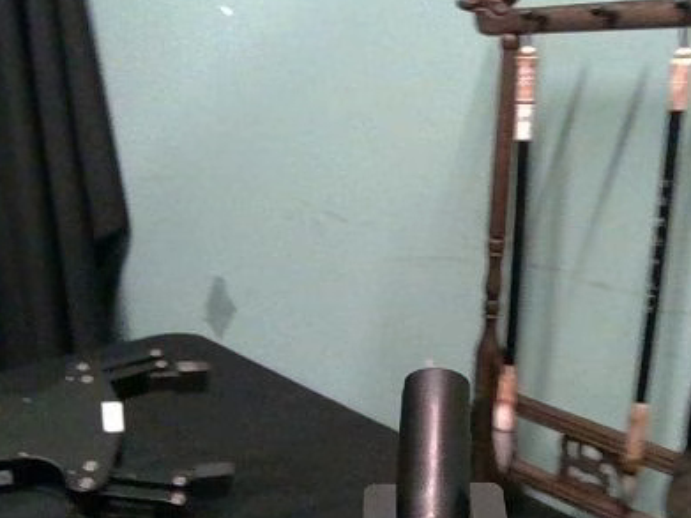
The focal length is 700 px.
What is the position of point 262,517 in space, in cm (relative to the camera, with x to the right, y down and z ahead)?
(-5.9, 18.4, 49.3)

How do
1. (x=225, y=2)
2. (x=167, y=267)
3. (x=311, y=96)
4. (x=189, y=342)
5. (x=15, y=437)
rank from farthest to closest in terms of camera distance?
(x=167, y=267), (x=189, y=342), (x=225, y=2), (x=311, y=96), (x=15, y=437)

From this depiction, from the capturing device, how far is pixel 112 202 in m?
0.97

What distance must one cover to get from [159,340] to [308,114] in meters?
0.38

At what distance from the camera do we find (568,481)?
413 mm

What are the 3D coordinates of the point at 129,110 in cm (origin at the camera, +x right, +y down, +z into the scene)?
(-27.6, -19.0, 92.6)

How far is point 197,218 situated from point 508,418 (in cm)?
52.2

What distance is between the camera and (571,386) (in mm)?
472

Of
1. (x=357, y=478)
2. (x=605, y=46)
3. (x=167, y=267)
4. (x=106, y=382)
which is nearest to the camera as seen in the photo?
(x=106, y=382)

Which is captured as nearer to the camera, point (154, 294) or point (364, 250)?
point (364, 250)

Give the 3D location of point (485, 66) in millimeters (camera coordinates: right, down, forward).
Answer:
(100, -138, 497)

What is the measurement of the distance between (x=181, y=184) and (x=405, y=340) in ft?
1.29

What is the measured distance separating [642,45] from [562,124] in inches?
2.75

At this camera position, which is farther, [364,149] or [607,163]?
[364,149]

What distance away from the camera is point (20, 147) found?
910mm

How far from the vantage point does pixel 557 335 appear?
47.6 cm

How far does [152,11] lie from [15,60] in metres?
0.20

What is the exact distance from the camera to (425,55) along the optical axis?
1.764 feet

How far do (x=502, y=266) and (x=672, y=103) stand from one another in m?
0.14

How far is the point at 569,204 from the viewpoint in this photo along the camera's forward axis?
17.91 inches

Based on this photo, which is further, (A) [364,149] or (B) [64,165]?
(B) [64,165]

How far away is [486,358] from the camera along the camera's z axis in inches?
17.08

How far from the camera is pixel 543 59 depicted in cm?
45.2
